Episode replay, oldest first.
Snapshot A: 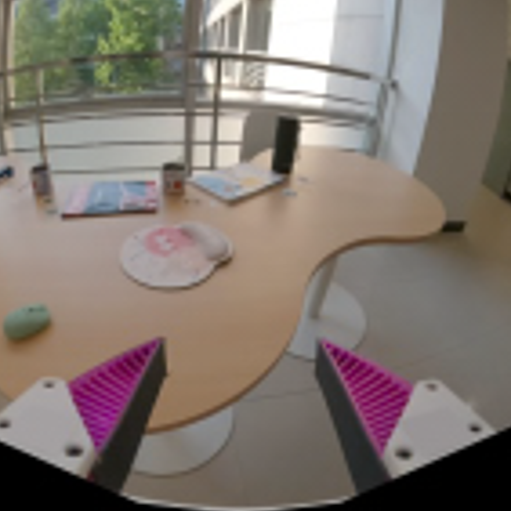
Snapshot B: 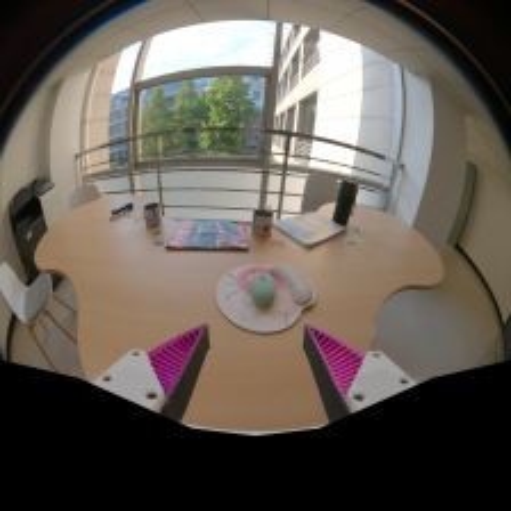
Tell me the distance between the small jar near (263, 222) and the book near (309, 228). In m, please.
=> roughly 0.21 m
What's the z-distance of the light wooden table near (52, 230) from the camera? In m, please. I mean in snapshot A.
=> roughly 0.69 m
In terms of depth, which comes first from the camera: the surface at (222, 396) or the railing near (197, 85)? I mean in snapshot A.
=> the surface at (222, 396)
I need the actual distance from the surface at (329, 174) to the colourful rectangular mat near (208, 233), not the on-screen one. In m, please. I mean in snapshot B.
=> roughly 1.76 m
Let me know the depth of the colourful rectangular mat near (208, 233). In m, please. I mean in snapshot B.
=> roughly 0.71 m
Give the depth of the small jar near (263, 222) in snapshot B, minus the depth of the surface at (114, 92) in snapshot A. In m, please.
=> -1.15 m
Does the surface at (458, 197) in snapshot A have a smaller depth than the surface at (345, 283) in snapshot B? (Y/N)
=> N
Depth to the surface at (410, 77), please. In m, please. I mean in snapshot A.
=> roughly 1.90 m
